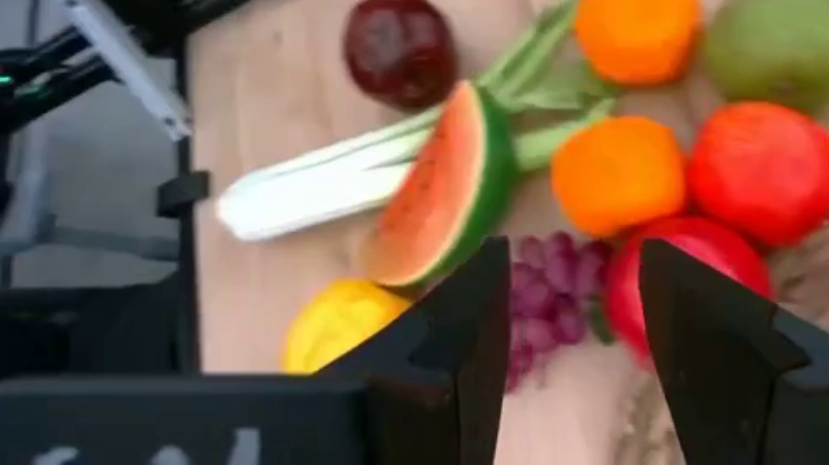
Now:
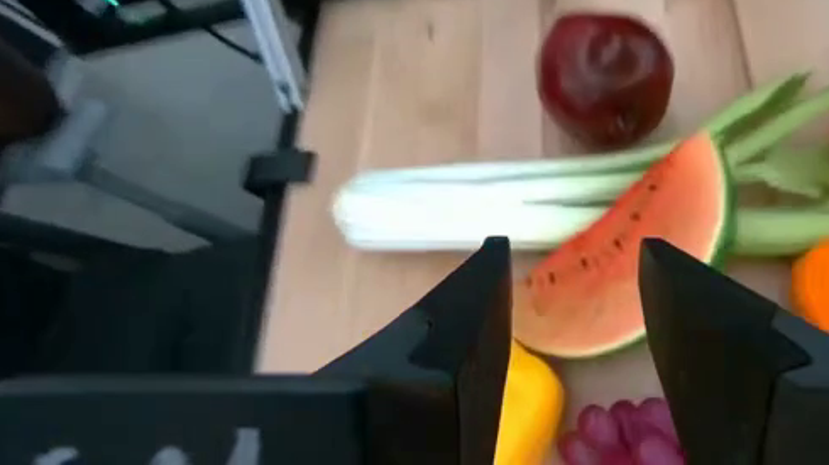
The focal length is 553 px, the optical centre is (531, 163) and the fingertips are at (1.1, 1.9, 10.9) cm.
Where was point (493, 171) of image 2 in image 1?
[332, 152]
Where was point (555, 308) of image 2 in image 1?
[391, 250]
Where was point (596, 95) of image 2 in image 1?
[387, 71]
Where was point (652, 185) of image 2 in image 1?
[440, 134]
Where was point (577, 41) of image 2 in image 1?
[364, 28]
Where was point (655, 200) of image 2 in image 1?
[443, 146]
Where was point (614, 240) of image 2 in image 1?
[423, 185]
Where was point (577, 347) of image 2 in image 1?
[407, 274]
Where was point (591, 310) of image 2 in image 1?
[413, 243]
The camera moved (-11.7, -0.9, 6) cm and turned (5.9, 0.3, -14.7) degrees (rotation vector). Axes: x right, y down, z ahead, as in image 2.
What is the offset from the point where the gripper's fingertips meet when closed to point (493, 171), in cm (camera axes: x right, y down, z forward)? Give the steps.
In image 1: (332, 152)
Lens distortion: small
With the camera's turn undone = (332, 152) rotated by (-5.9, -0.3, 14.7) degrees = (331, 158)
Disparity in x = 331 - 493 = -162 px
Pixels from centre = 331 - 531 = -200 px
Depth = (focal length * move right - pixels from centre * move ahead) / disparity = (553 * (-11.7) - (-200) * 6) / (-162) = (-6470.1 - (-1200)) / (-162) = -5270.1 / (-162) = 32.5 cm
Right of the camera = (x - centre x) * depth / focal length = (493 - 531) * 32.5 / 553 = -2.2 cm
Down from the camera = (y - centre y) * depth / focal length = (171 - 163) * 32.5 / 553 = 0.5 cm
Offset = (right, down, depth) - fingertips = (-2.2, 0.5, 32.5) - (1.1, 1.9, 10.9) = (-3.3, -1.4, 21.6) cm
Between the fingers? no
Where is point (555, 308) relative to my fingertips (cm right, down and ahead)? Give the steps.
In image 1: (391, 250)
Lens distortion: small
With the camera's turn undone = (391, 250) rotated by (-5.9, -0.3, 14.7) degrees = (360, 269)
Disparity in x = 360 - 555 = -195 px
Pixels from centre = 360 - 531 = -171 px
Depth = (focal length * move right - pixels from centre * move ahead) / disparity = (553 * (-11.7) - (-171) * 6) / (-195) = (-6470.1 - (-1026)) / (-195) = -5444.1 / (-195) = 27.9 cm
Right of the camera = (x - centre x) * depth / focal length = (555 - 531) * 27.9 / 553 = 1.2 cm
Down from the camera = (y - centre y) * depth / focal length = (308 - 163) * 27.9 / 553 = 7.3 cm
Offset = (right, down, depth) - fingertips = (1.2, 7.3, 27.9) - (1.1, 1.9, 10.9) = (0.1, 5.4, 17.0) cm
Between the fingers? no
